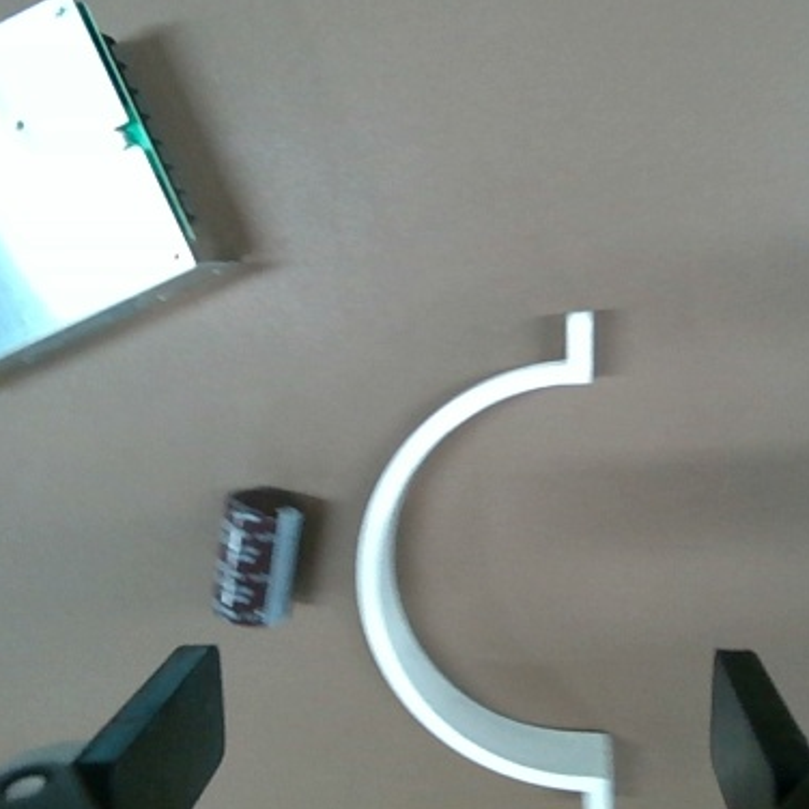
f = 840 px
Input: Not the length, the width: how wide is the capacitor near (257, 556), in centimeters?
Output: Looks like 3.0 centimeters.
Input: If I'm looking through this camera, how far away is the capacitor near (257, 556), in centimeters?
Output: 31.2 centimeters or so.
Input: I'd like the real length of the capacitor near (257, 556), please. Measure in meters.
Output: About 0.052 meters.
